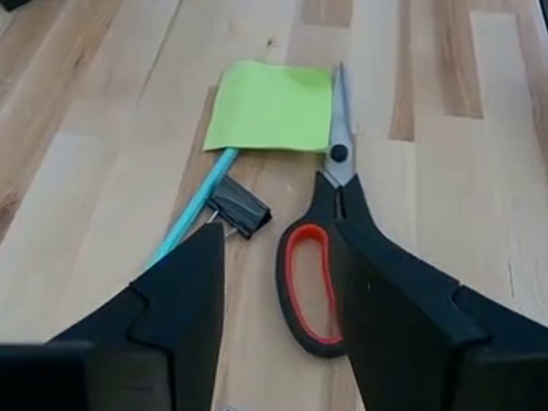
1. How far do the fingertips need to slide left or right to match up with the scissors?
0.047 metres right.
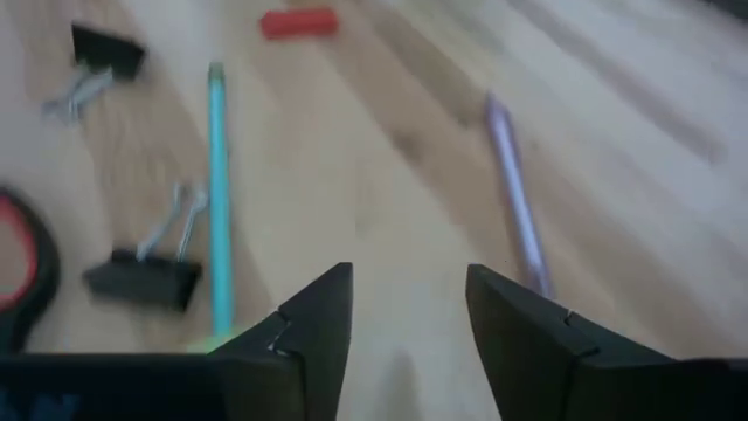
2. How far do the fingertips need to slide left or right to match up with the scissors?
0.129 metres left.
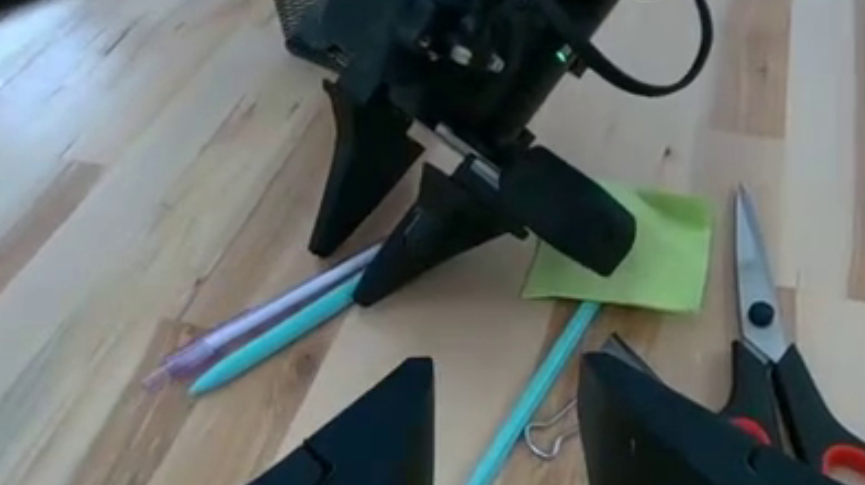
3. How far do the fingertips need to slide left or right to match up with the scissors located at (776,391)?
0.118 metres right.
